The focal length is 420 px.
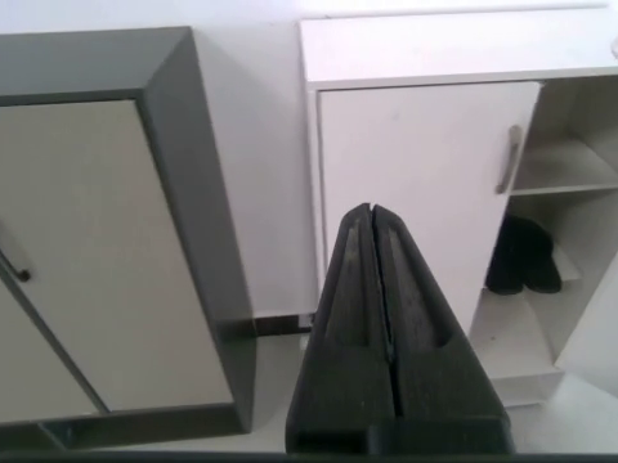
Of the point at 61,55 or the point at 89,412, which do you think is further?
the point at 89,412

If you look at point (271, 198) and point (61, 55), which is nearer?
point (61, 55)

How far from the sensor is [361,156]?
1.445ft

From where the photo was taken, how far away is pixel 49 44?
1.777ft

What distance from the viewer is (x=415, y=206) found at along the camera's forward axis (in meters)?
0.49

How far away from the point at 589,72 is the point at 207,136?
1.646ft

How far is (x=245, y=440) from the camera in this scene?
0.82 m

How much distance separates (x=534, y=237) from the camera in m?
0.71

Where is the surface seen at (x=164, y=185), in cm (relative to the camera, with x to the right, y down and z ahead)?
(-15.6, -4.9, 46.6)

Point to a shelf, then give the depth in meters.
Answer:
(565,167), 0.593 meters

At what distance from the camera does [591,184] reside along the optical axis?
22.01 inches

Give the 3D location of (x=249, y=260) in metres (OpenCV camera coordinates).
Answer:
(-0.121, 0.059, 0.865)

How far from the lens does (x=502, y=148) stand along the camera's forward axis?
441mm

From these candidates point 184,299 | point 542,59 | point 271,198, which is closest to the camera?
point 542,59

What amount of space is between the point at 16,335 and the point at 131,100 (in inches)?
15.98

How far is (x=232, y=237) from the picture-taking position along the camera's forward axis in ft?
2.58

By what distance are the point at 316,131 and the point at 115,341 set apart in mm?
434

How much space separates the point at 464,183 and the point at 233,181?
420 millimetres
